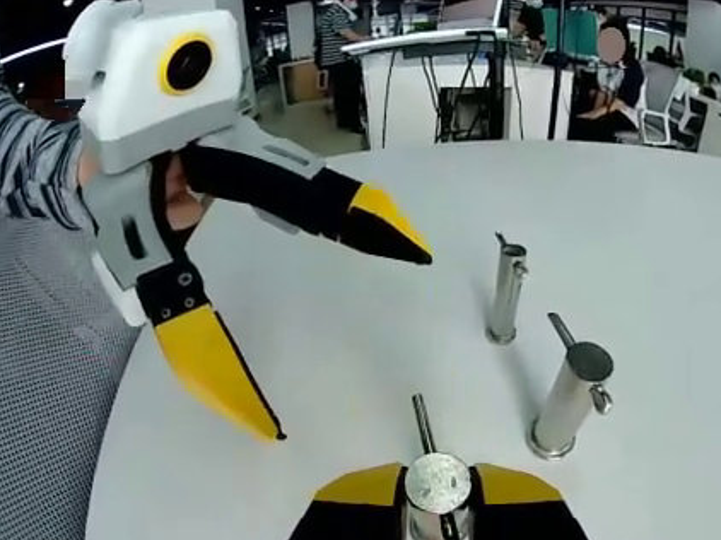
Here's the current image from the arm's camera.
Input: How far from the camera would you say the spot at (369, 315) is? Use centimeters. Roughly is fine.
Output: It's 24 centimeters away.
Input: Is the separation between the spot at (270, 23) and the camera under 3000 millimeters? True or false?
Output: False.
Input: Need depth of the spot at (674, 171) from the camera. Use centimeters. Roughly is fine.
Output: 40 centimeters from the camera.
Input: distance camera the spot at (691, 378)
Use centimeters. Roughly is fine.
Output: Its depth is about 15 centimeters.
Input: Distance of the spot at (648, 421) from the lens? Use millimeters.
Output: Around 136 millimeters.
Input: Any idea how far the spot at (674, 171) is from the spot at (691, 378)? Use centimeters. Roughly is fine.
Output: Around 45 centimeters.
